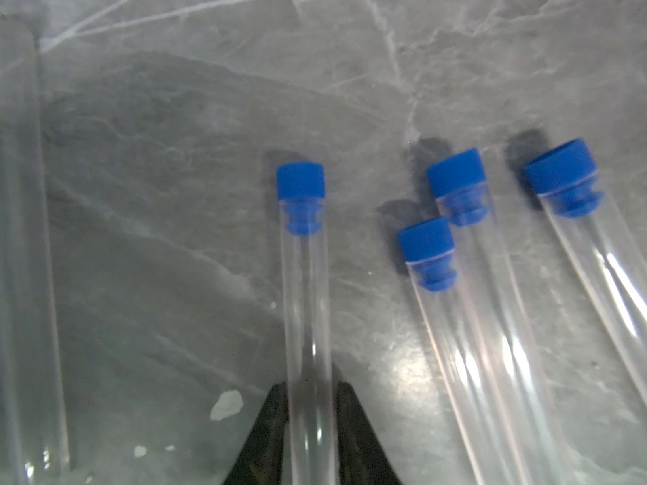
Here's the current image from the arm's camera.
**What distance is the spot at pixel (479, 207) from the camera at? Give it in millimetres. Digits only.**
82

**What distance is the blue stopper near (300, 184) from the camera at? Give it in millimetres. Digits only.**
81

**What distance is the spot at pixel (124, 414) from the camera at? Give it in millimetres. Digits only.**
89

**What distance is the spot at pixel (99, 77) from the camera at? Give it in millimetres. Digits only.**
84

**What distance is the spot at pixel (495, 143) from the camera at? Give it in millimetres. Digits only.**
83

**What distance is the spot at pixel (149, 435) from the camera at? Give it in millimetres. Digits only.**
89

